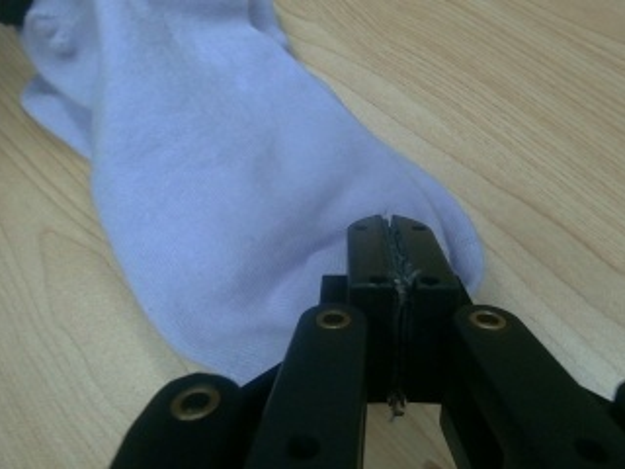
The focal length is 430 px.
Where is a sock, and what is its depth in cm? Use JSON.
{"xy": [241, 169], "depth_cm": 10.3}
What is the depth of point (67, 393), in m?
0.123
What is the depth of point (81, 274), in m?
0.137
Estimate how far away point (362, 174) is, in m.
0.108
